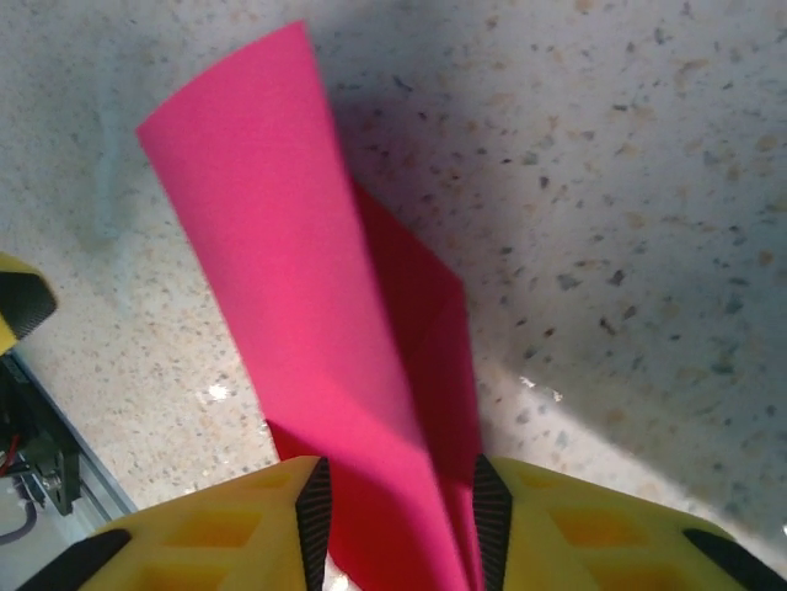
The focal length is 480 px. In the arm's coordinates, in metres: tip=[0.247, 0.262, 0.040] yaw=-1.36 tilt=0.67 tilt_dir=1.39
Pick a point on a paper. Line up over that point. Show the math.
Paper: at (255, 122)
Going straight down, the gripper lands at: (457, 435)
Offset right in the picture: about -0.032 m
Offset up in the picture: about 0.068 m
Picture right, in the arm's axes = (cos(yaw), sin(yaw)) = (cos(-1.36), sin(-1.36)) = (0.209, -0.978)
Picture up, in the arm's axes = (-sin(yaw), cos(yaw)) = (0.978, 0.209)
Move = offset right * picture right + offset up * picture up = -0.032 * (0.209, -0.978) + 0.068 * (0.978, 0.209) = (0.060, 0.046) m
New position = tip + move = (0.247, 0.262) + (0.060, 0.046) = (0.307, 0.308) m
Length of the move = sqrt(0.060^2 + 0.046^2) = 0.076 m
Lined up to begin with (within 0.02 m)? 0.076 >= 0.02, so no
